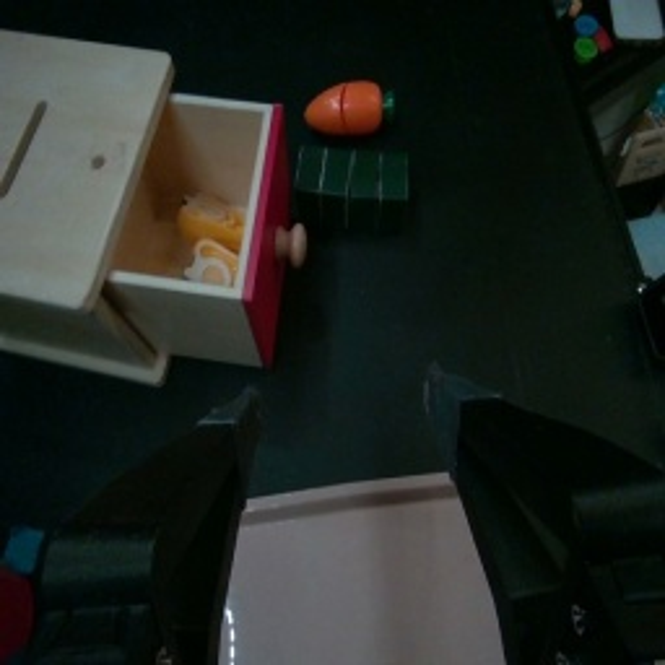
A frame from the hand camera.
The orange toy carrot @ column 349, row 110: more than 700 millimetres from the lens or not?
nope
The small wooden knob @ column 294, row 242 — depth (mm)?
Maybe 272 millimetres.
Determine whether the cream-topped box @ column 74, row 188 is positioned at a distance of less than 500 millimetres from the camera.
yep
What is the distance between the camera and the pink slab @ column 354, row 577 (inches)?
It's about 10.4 inches away.
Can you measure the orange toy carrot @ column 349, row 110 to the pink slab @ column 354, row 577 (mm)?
Roughly 277 millimetres.
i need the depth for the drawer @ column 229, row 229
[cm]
Roughly 29.6 centimetres from the viewpoint.
